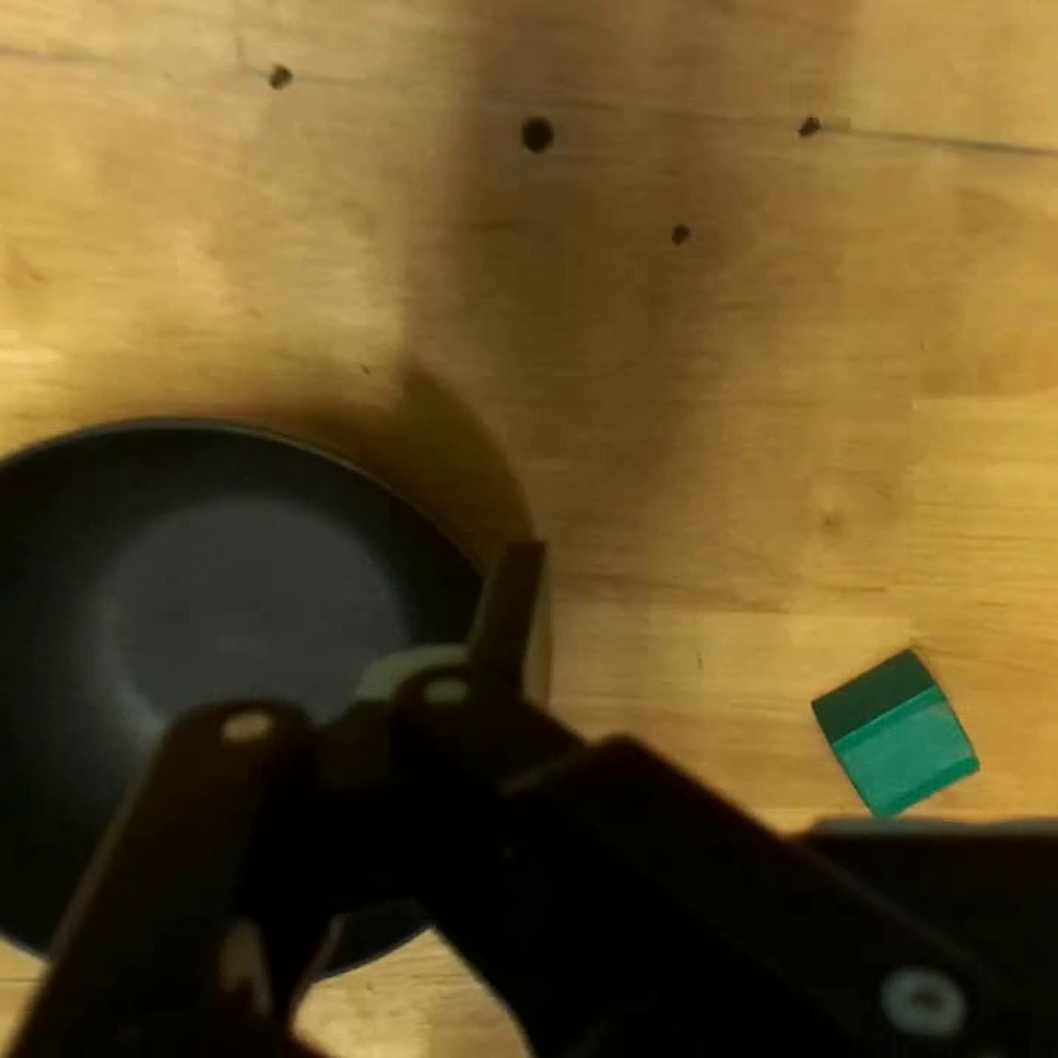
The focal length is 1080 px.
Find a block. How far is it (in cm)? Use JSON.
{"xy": [897, 735], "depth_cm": 35.6}
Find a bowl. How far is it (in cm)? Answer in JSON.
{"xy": [207, 617], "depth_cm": 33.1}
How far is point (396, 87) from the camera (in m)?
0.291
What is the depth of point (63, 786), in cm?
33.0
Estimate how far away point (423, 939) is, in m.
0.375
